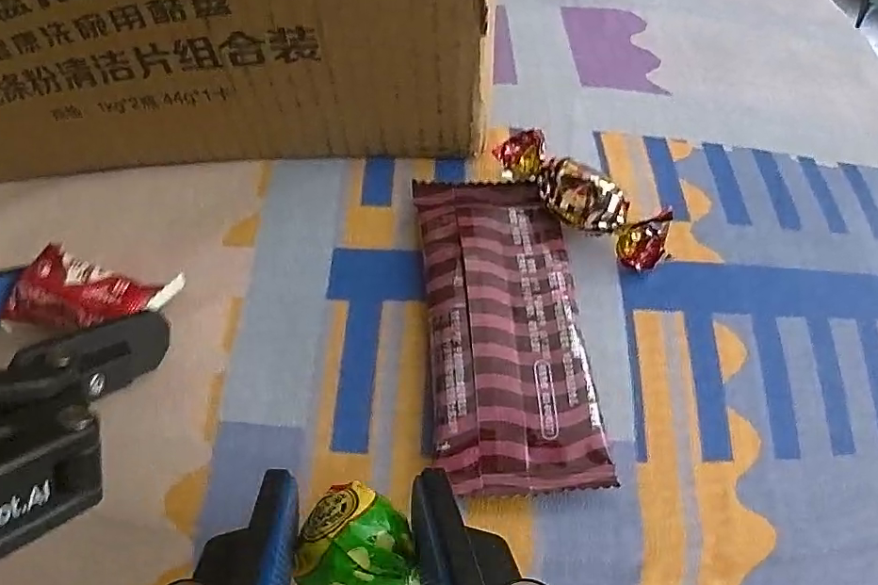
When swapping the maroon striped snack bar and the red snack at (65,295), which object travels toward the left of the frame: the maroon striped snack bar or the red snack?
the maroon striped snack bar
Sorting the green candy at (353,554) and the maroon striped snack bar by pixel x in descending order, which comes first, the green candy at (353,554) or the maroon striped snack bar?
the maroon striped snack bar
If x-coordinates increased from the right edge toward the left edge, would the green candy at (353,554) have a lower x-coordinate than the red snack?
yes
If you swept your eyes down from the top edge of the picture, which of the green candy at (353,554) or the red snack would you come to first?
the red snack
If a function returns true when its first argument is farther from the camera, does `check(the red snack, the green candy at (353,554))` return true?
yes
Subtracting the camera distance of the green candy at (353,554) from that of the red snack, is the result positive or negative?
positive
